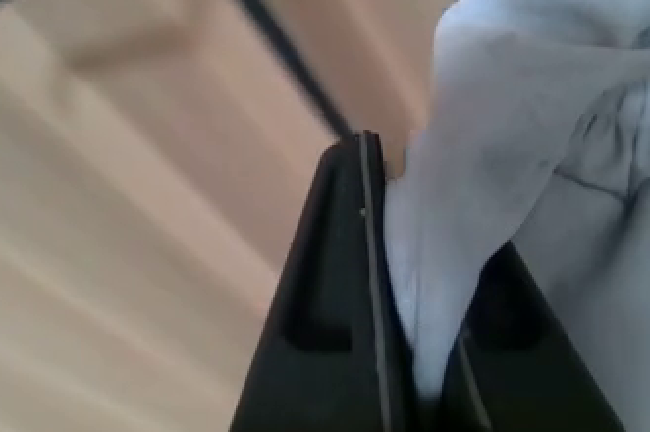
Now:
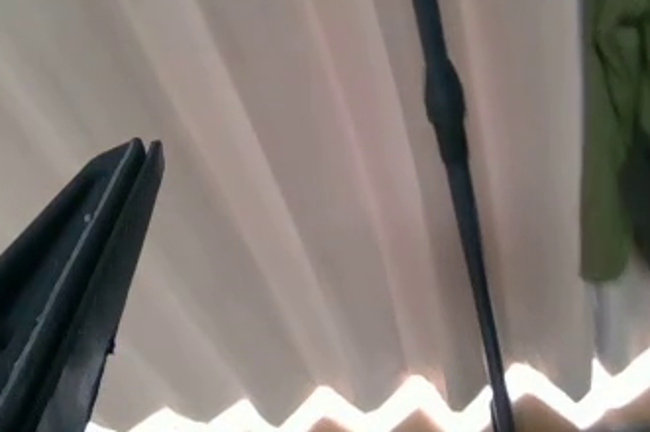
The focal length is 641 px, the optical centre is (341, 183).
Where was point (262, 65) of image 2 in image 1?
[208, 154]
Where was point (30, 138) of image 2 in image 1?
[29, 270]
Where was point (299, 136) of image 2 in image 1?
[264, 203]
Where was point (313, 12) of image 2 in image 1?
[236, 100]
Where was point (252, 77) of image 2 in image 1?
[203, 166]
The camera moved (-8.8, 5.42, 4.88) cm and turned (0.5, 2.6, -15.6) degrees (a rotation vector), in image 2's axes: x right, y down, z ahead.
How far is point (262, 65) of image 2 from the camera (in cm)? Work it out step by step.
In image 1: (208, 154)
Lens distortion: small
Corrected for the turn = (208, 154) rotated by (-0.5, -2.6, 15.6) degrees = (190, 120)
Shift in x = 190 - 262 = -72 px
Pixels from centre = 190 - 341 = -151 px
Depth = (focal length · move right - pixels from centre · move ahead) / shift = (641 · (-8.8) - (-151) · 4.88) / (-72) = (-5640.8 - (-736.88)) / (-72) = -4903.92 / (-72) = 68.1 cm
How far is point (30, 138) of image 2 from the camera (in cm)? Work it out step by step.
In image 1: (29, 270)
Lens distortion: small
Corrected for the turn = (29, 270) rotated by (-0.5, -2.6, 15.6) degrees = (-21, 184)
Shift in x = -21 - 30 = -51 px
Pixels from centre = -21 - 341 = -362 px
Depth = (focal length · move right - pixels from centre · move ahead) / shift = (641 · (-8.8) - (-362) · 4.88) / (-51) = (-5640.8 - (-1766.56)) / (-51) = -3874.24 / (-51) = 76.0 cm
